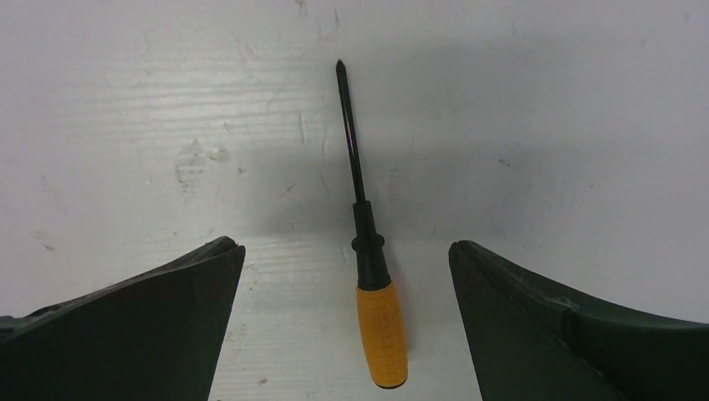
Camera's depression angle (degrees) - 75°
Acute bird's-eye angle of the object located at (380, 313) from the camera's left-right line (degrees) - 83°
